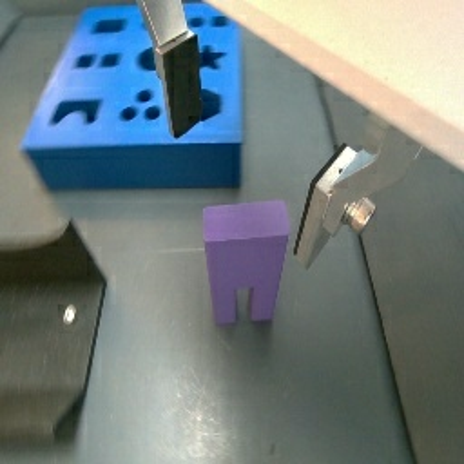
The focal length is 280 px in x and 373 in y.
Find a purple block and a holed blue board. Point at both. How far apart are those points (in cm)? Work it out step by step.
Purple block: pixel (245, 243), depth ≈ 17.3 cm
Holed blue board: pixel (98, 122), depth ≈ 29.9 cm
Gap across the image ≈ 17.5 cm
Depth gap = 29.9 - 17.3 = 12.6 cm
Straight-line distance = √(gap across the image² + depth gap²) = √(17.5² + 12.6²) = 21.6 cm
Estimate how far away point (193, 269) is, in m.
0.276
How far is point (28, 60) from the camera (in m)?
0.450
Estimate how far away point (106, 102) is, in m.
0.314
